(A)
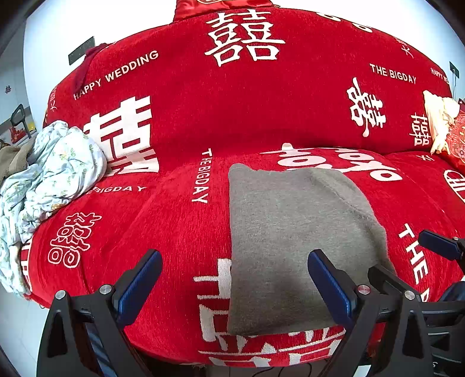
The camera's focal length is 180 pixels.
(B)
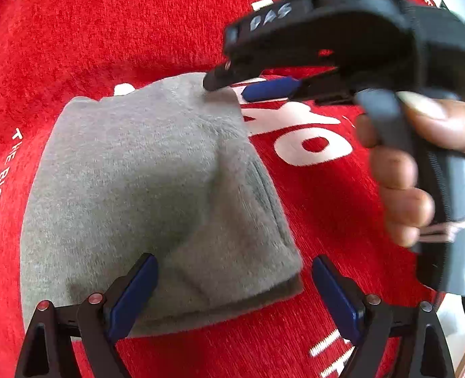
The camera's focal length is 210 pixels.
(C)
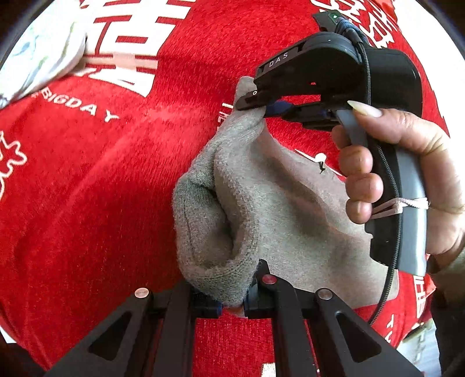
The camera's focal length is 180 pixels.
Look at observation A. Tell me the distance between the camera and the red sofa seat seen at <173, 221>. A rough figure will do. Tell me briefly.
Maybe 317 millimeters.
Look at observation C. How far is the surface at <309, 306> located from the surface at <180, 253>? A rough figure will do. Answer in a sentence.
My estimate is 66 millimeters.
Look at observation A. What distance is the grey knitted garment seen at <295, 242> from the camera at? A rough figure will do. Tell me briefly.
187 millimeters or so.
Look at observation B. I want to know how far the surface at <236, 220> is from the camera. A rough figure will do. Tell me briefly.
Looks like 139 millimeters.
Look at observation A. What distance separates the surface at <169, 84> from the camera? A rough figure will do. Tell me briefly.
Around 526 millimeters.
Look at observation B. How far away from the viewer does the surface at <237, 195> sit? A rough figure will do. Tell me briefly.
Somewhere near 144 millimeters.
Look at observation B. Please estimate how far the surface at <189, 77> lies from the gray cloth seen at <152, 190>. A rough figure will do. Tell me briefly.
Estimated: 151 millimeters.
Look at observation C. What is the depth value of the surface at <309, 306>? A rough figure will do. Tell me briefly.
65 millimeters, roughly.
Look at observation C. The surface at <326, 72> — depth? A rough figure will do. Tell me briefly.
Estimated at 83 millimeters.
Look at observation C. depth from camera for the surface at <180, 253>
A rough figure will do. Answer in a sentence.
It's roughly 82 millimeters from the lens.
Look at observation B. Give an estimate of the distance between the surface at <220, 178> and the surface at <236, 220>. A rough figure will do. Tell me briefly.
Looks like 35 millimeters.
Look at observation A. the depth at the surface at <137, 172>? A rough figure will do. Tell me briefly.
Depth: 586 millimeters.
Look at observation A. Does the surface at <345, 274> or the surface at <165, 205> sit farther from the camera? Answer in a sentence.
It's the surface at <165, 205>.
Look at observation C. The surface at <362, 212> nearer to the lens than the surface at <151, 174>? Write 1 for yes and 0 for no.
1
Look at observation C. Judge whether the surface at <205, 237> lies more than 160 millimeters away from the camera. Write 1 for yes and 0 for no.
0
